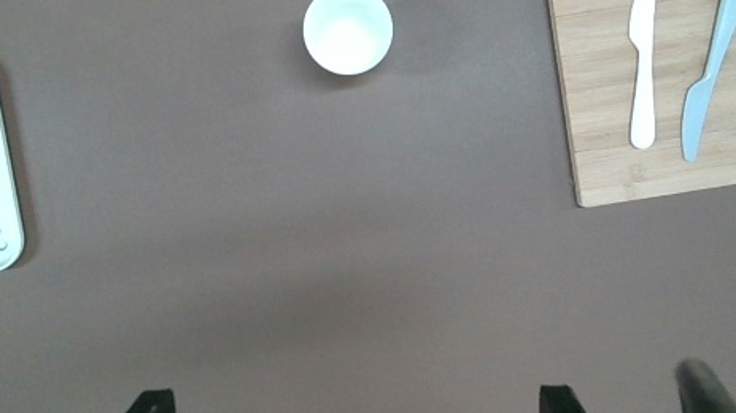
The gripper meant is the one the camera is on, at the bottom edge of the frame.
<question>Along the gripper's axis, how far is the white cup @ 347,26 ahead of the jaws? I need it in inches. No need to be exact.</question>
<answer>16</answer>
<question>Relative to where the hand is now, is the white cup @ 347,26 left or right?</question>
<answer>left</answer>
